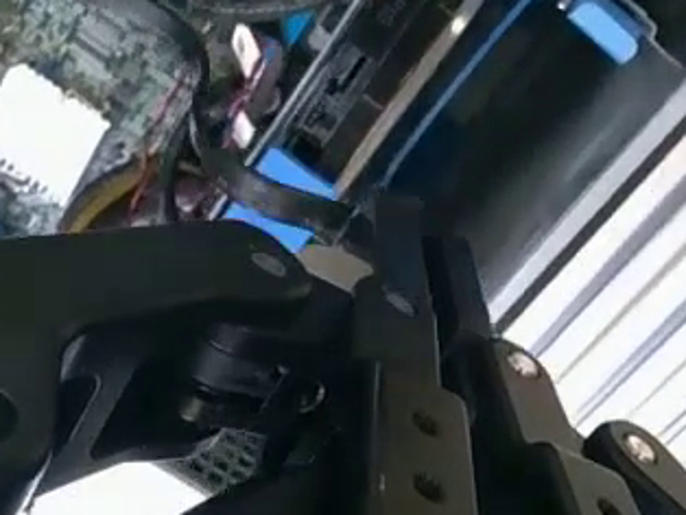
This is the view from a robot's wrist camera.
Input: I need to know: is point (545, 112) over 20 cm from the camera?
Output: Yes.
